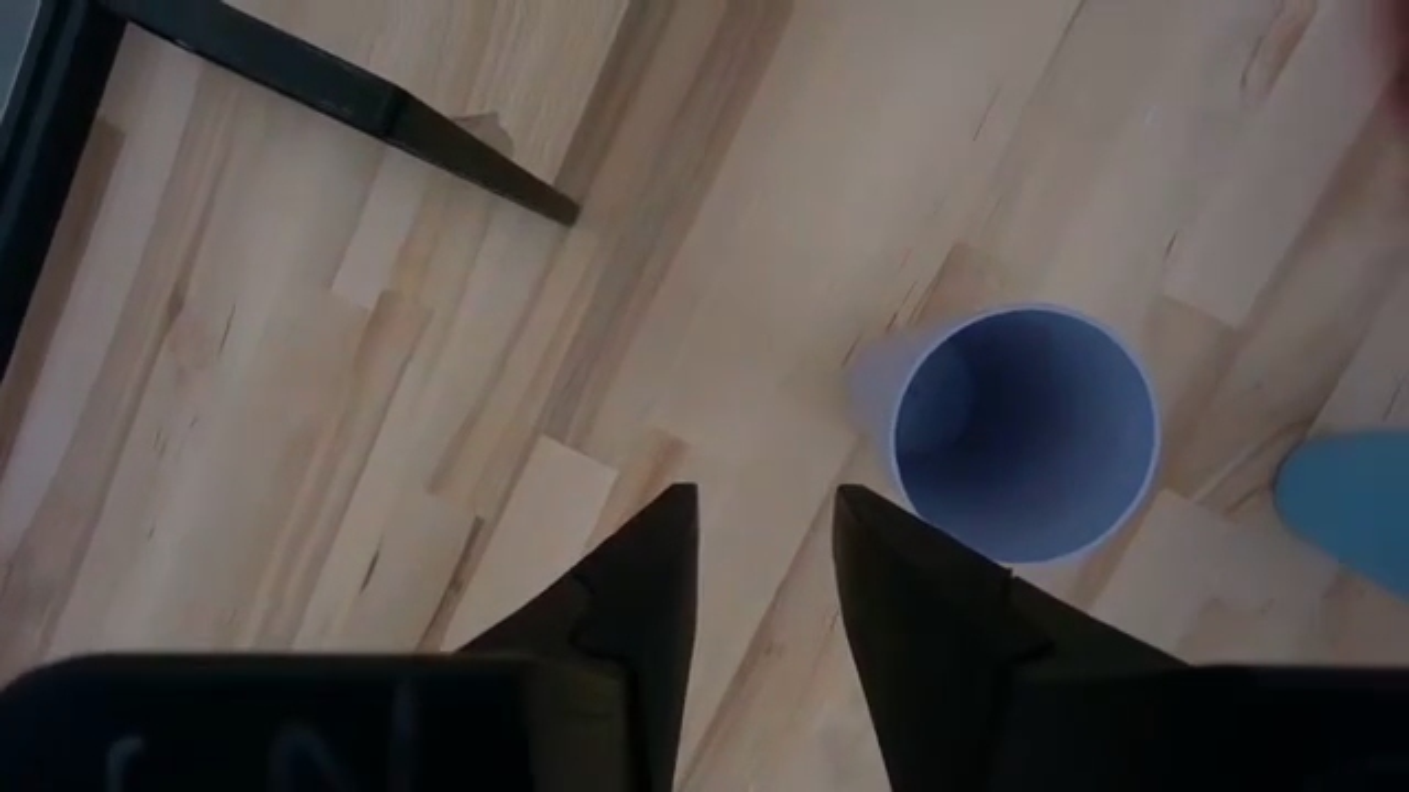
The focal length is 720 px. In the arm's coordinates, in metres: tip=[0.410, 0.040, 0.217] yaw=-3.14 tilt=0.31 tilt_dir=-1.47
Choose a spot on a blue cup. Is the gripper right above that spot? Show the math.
Blue cup: pixel (1005, 408)
Spot straight below the gripper: (749, 426)
Offset right in the picture ≈ 0.106 m
Offset up in the picture ≈ 0.010 m
Picture right, in the arm's axes = (cos(yaw), sin(yaw)) = (cos(-3.14), sin(-3.14)) = (-1.000, -0.002)
Picture up, in the arm's axes = (-sin(yaw), cos(yaw)) = (0.002, -1.000)
Move = offset right × picture right + offset up × picture up = 0.106 × (-1.000, -0.002) + 0.010 × (0.002, -1.000) = (-0.106, -0.010) m
Goal = tip + move = (0.410, 0.040) + (-0.106, -0.010) = (0.304, 0.030) m
Distance to move = √((-0.106)² + (-0.010)²) = 0.106 m
Lined up (within 0.02 m)? 0.106 ≥ 0.02, so no
